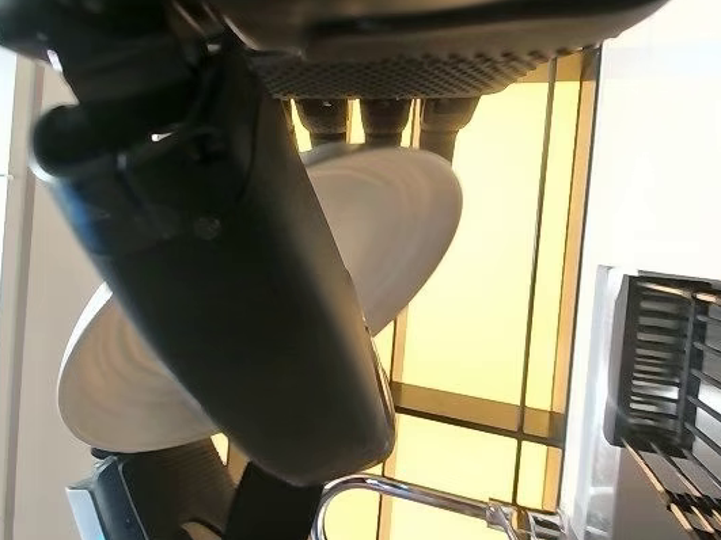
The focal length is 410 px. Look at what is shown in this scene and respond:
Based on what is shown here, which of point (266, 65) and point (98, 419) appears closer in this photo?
point (266, 65)

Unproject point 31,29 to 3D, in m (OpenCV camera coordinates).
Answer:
(-0.040, -0.029, 0.048)

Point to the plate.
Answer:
(405,219)

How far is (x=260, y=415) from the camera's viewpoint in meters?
0.08

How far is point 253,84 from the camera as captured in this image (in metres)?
0.06

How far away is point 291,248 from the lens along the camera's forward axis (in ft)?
0.22

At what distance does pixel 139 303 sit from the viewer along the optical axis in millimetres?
64

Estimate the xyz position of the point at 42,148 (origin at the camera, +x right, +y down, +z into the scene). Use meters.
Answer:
(-0.043, -0.016, 0.054)

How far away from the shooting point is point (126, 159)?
0.05 m

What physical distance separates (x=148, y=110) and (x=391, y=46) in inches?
1.35

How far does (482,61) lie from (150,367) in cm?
13.3

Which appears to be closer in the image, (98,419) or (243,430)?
(243,430)

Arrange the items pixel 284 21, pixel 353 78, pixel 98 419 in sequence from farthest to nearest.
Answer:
1. pixel 98 419
2. pixel 353 78
3. pixel 284 21

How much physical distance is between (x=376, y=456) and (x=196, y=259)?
0.06 metres

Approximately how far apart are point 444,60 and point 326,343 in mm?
52

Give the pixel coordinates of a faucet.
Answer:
(460, 510)

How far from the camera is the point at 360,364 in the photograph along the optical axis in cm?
8.2

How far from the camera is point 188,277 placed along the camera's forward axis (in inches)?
2.49

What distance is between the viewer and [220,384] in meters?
0.07
